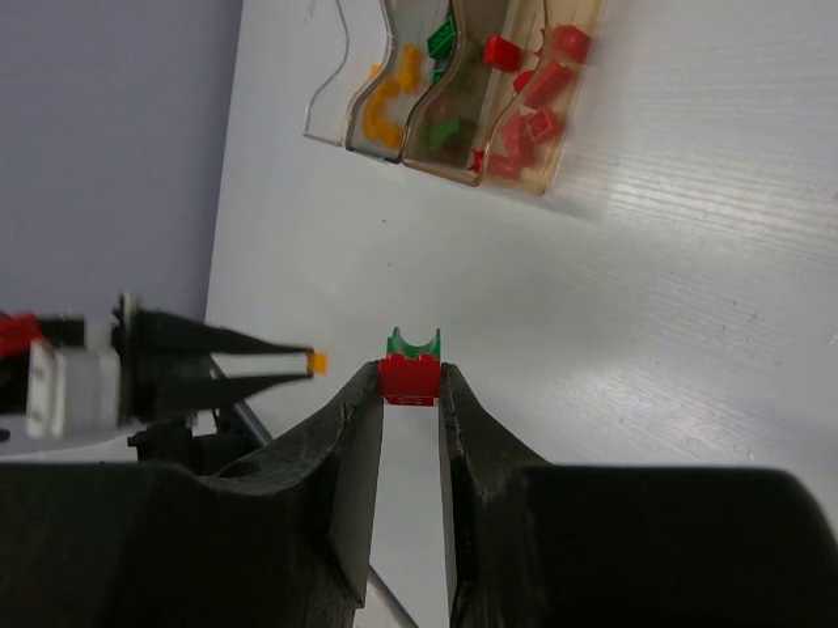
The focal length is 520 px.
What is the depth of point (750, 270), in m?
0.244
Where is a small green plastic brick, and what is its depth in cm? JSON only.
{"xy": [440, 42], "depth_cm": 39.7}
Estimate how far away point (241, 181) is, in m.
0.758
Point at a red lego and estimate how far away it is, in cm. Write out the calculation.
Position in the image: (502, 52)
Endpoints: (484, 45), (521, 64)
Size in pixels = sqrt((521 - 484)^2 + (64 - 45)^2) = 42 px
Physical size ≈ 2.8 cm
Depth = focal length * physical size / size in pixels = 520 * 2.8 / 42 = 34.7 cm
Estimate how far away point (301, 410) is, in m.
0.603
